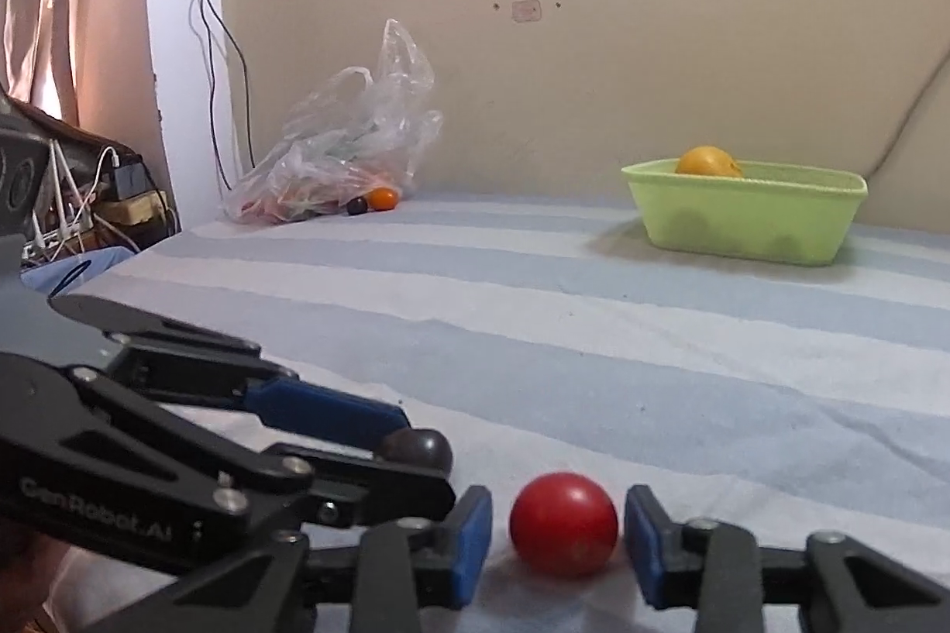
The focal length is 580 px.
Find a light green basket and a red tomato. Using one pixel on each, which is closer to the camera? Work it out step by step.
Light green basket: pixel (785, 213), depth ≈ 33.7 cm
Red tomato: pixel (561, 524), depth ≈ 13.5 cm
Depths: 13.5 < 33.7
Answer: red tomato
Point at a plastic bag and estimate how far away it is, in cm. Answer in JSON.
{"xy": [363, 132], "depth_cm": 62.0}
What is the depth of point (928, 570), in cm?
13.1
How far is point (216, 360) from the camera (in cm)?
16.6
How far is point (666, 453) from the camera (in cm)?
19.4
